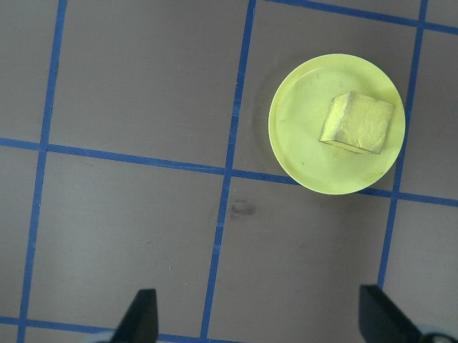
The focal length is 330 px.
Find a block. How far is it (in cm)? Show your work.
Position in the image: (355, 128)
Edge pixels: (328, 113), (386, 132)
Span in pixels = √((386 - 328)² + (132 - 113)²) = 61 px
Physical span ≈ 7.5 cm
Distance from the camera = focal length · physical span / span in pixels = 330 · 7.5 / 61 = 40.6 cm
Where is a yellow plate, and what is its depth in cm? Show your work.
Position in the image: (328, 169)
Edge pixels: (287, 173), (386, 75)
Span in pixels = √((386 - 287)² + (173 - 75)²) = 139 px
Physical span ≈ 18.5 cm
Distance from the camera = focal length · physical span / span in pixels = 330 · 18.5 / 139 = 43.9 cm
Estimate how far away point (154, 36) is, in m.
0.436
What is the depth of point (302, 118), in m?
0.450
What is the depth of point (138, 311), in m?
0.123
